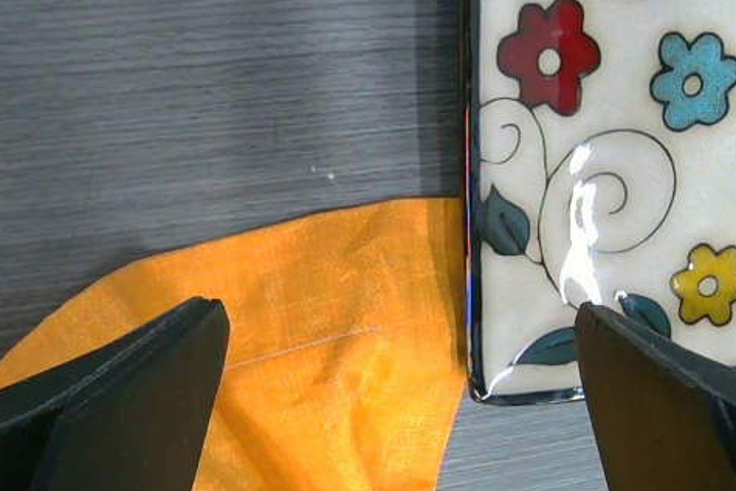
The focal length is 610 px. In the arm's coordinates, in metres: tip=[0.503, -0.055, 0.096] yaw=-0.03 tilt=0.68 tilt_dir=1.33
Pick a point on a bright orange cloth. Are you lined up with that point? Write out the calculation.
Bright orange cloth: at (341, 387)
Going straight down, the gripper lands at: (370, 253)
Error right in the picture ≈ -0.012 m
Error up in the picture ≈ -0.041 m
Picture right, in the arm's axes = (cos(yaw), sin(yaw)) = (cos(-0.03), sin(-0.03)) = (1.000, -0.030)
Picture up, in the arm's axes = (-sin(yaw), cos(yaw)) = (0.030, 1.000)
Move = error right × picture right + error up × picture up = -0.012 × (1.000, -0.030) + (-0.041) × (0.030, 1.000) = (-0.013, -0.041) m
Target = tip + move = (0.503, -0.055) + (-0.013, -0.041) = (0.490, -0.096) m
Distance to move = √((-0.013)² + (-0.041)²) = 0.043 m
Lined up (within 0.02 m)? 0.043 ≥ 0.02, so no
